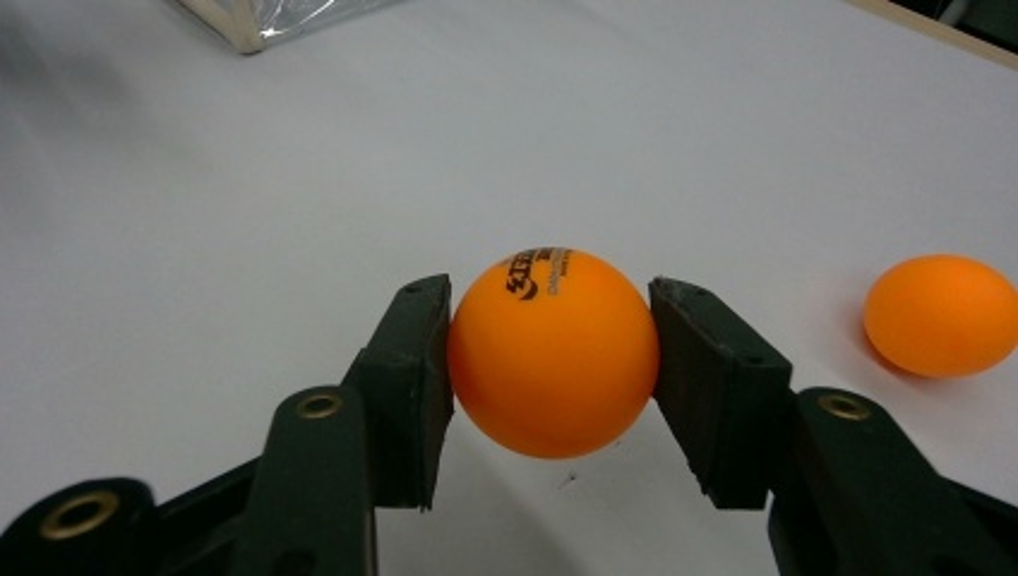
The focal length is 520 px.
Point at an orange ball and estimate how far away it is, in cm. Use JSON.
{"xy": [553, 332], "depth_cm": 7.0}
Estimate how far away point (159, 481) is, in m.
0.138
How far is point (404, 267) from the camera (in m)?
0.188
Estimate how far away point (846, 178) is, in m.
0.238
